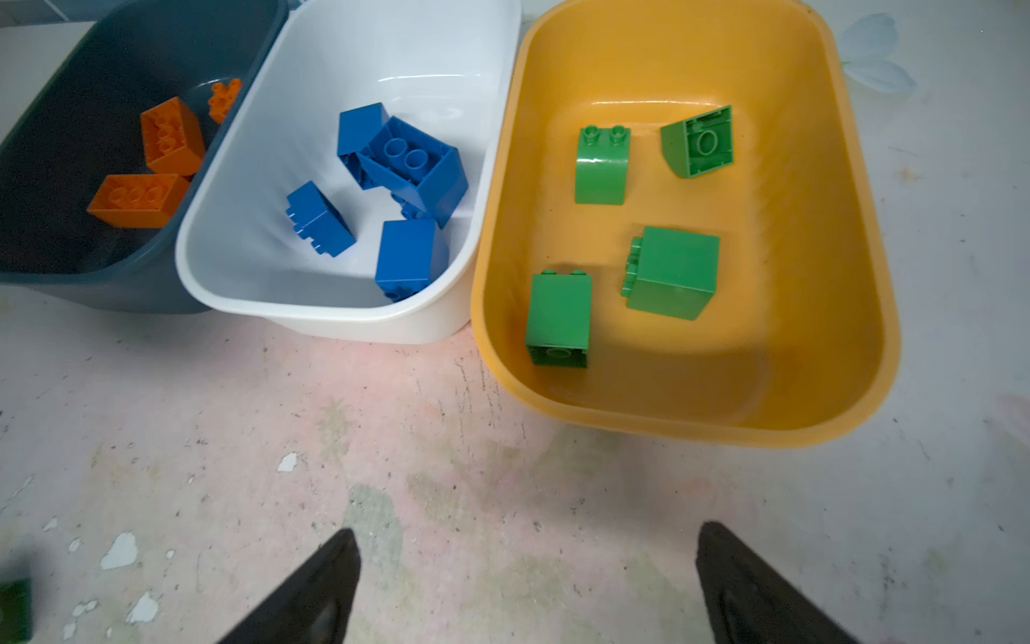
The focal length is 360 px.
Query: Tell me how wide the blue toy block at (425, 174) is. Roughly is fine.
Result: 4 cm
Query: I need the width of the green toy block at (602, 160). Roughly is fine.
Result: 3 cm
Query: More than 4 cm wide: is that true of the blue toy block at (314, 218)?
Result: No
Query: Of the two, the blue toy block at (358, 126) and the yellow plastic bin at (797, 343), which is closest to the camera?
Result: The yellow plastic bin
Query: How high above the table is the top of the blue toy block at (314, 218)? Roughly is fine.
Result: 4 cm
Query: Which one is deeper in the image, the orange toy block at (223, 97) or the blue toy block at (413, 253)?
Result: The orange toy block
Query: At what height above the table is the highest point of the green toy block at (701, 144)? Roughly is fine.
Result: 3 cm
